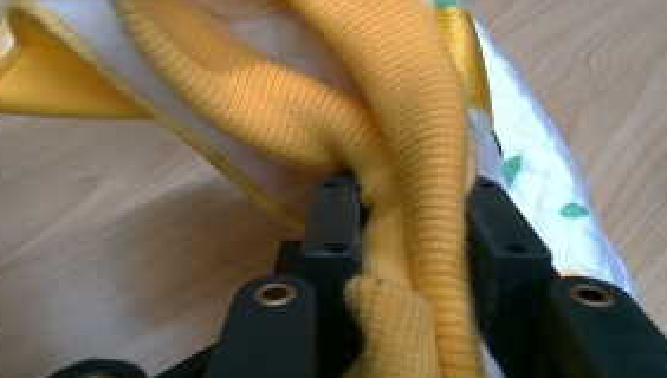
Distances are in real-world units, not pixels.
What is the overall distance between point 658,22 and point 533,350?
0.368 metres

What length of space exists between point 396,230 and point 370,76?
0.028m

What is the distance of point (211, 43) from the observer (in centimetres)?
10.3

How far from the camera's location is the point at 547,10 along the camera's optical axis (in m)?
0.340

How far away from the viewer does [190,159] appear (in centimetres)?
24.1

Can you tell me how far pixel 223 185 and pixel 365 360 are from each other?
0.566ft

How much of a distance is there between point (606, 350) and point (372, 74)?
0.058m

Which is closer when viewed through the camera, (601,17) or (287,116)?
(287,116)

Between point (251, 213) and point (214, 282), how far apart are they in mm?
35

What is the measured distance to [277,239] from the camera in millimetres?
226

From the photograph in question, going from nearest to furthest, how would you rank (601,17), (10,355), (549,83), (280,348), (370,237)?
(280,348) → (370,237) → (10,355) → (549,83) → (601,17)

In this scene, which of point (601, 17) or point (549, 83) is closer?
point (549, 83)

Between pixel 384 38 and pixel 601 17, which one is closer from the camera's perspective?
pixel 384 38

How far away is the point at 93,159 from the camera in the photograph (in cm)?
23.4

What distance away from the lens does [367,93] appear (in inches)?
3.75

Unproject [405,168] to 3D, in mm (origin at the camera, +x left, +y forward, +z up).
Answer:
(-13, 91, 4)

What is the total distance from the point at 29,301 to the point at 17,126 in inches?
3.36

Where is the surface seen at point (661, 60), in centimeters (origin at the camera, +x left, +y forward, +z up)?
(-21.8, 33.0, 8.6)

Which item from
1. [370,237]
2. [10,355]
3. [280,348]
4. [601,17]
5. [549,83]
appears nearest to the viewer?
[280,348]

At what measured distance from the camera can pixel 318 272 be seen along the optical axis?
0.079 metres

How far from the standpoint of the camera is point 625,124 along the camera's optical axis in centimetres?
29.4

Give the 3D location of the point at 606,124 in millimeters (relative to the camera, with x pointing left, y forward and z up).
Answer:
(-159, 292, 38)

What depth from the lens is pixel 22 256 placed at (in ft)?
0.679
